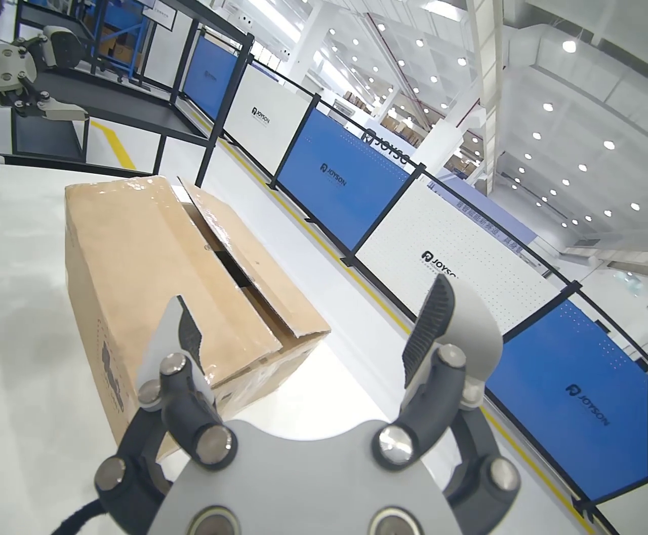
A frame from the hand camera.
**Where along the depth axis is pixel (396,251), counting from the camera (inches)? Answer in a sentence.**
Pixel (396,251) appears at a camera distance of 96.1 in.

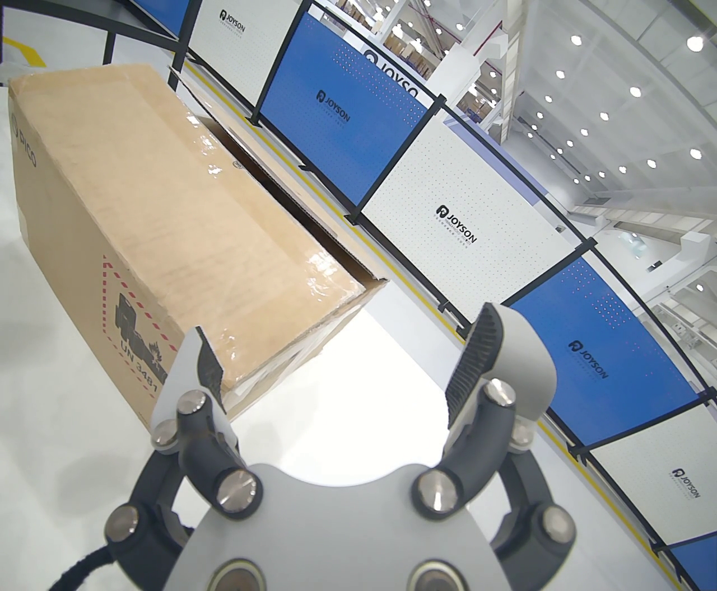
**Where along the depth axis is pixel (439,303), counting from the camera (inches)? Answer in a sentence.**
Pixel (439,303) appears at a camera distance of 100.0 in.

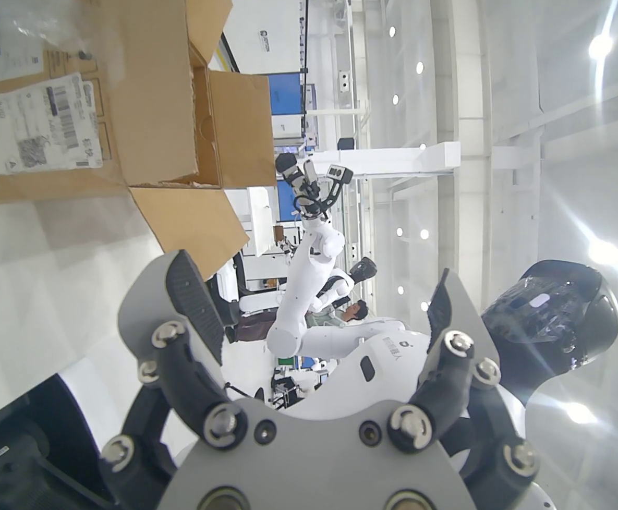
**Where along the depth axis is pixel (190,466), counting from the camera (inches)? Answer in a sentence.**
Pixel (190,466) appears at a camera distance of 2.0 in.

